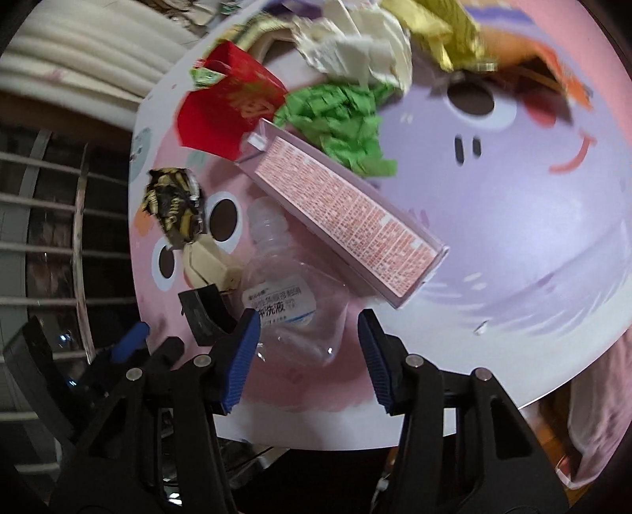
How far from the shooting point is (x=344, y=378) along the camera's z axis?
0.514 ft

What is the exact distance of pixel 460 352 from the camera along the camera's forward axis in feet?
0.407

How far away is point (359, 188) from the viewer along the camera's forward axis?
104 millimetres

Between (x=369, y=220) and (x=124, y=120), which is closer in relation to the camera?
(x=369, y=220)

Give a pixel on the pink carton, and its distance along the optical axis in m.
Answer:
(343, 221), 0.108 m

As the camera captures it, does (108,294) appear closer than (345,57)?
No

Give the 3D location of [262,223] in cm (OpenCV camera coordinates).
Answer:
(-3.9, -1.9, 19.4)

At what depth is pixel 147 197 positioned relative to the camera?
17.5 centimetres

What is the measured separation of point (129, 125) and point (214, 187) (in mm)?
565

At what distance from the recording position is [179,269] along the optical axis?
0.800 ft

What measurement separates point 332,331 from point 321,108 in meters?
0.141

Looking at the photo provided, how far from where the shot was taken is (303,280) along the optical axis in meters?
0.160

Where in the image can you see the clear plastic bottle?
[292, 312]

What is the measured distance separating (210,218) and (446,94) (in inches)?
9.20

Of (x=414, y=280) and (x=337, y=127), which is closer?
(x=414, y=280)

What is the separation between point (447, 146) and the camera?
0.134 metres

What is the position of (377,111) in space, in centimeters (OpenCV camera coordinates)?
(4.9, -10.1, 15.7)

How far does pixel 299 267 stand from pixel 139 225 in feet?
0.958

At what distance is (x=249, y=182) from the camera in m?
0.203
